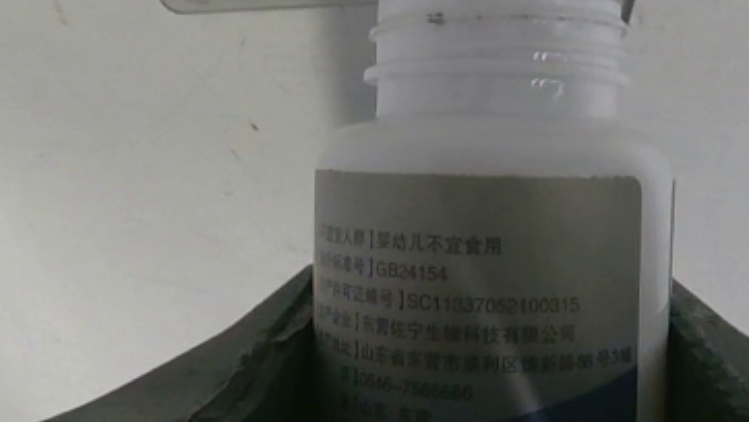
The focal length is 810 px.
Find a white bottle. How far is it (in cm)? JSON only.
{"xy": [493, 218], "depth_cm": 9.4}
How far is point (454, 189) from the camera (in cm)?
9.4
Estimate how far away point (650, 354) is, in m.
0.103
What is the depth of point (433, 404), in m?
0.095
